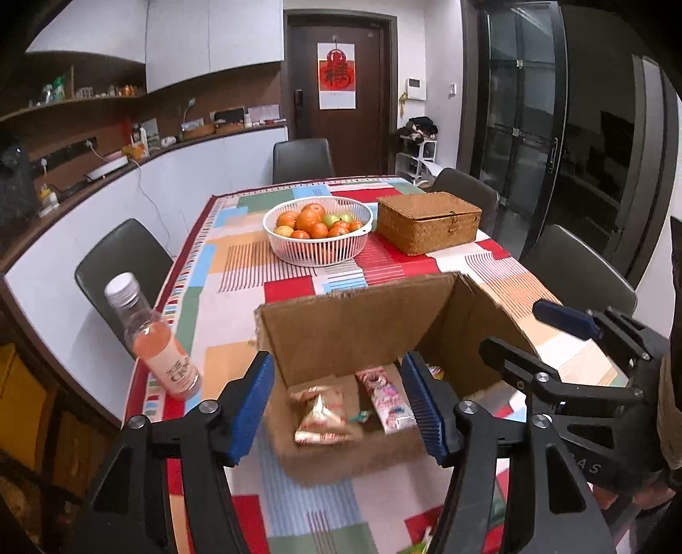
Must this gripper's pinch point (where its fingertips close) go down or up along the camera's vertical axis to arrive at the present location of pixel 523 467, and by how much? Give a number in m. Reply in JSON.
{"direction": "down", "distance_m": 0.022}

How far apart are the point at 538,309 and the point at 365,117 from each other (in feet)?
8.011

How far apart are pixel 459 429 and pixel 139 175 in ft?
5.364

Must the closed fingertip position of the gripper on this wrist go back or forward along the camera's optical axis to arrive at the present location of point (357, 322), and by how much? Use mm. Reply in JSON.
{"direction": "forward", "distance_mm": 149}

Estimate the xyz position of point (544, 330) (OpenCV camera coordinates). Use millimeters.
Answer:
(394, 77, 382)

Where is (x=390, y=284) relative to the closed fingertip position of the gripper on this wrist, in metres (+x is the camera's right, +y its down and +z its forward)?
(0.054, -0.041, 0.133)

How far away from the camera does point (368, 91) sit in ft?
6.077

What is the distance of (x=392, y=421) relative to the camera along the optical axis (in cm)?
24.2

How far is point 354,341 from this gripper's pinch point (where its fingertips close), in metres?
0.169

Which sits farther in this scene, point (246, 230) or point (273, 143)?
point (273, 143)

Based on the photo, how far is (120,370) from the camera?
76.2 centimetres

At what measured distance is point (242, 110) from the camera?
1.559m

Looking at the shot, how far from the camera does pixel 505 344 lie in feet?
0.394

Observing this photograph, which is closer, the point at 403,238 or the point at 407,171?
the point at 403,238

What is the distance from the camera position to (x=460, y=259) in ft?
1.834

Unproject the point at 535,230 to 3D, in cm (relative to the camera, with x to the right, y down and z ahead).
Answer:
(120.5, -36.2, 123.2)

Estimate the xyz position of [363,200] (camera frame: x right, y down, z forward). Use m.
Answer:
(0.090, -0.308, 0.866)

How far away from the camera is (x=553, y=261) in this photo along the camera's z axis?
533 millimetres

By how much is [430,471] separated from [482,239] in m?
0.618

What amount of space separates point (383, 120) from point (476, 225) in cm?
198.7

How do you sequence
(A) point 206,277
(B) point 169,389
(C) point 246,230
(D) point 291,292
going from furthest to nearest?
(C) point 246,230, (A) point 206,277, (D) point 291,292, (B) point 169,389

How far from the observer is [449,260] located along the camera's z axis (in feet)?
1.826

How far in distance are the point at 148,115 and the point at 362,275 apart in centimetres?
224.8

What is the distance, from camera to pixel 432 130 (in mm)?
1802

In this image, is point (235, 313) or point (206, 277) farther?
point (206, 277)

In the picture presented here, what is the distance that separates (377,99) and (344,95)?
0.314 m

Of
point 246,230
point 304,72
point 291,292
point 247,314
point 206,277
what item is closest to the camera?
point 247,314
